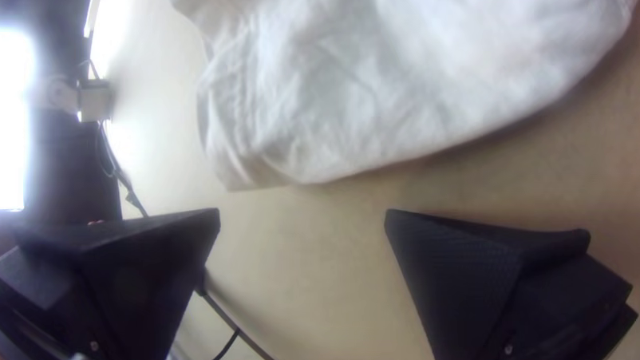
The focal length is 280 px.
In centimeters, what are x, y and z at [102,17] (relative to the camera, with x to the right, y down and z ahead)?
(-47.1, -33.6, 37.0)

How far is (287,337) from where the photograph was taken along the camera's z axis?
7.75 inches

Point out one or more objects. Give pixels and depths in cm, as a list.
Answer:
- sleeve [400, 67]: 9.9 cm

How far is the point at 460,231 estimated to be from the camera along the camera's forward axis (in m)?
0.07

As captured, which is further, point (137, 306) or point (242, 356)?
point (242, 356)

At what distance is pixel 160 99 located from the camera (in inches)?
9.09

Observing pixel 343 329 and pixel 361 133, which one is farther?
pixel 343 329

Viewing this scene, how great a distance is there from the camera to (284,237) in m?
0.17

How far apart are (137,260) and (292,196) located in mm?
106

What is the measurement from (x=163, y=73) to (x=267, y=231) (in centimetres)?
18.3

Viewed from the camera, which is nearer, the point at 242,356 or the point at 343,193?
the point at 343,193

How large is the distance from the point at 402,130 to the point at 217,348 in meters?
0.35

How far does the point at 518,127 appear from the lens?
0.283 feet

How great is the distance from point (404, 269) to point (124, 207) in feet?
1.50

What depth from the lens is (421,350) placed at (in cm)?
13.3

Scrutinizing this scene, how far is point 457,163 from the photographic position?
104 mm

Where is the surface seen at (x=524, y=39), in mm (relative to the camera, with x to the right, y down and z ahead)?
(70, -44, 64)

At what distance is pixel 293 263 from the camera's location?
17.1 cm
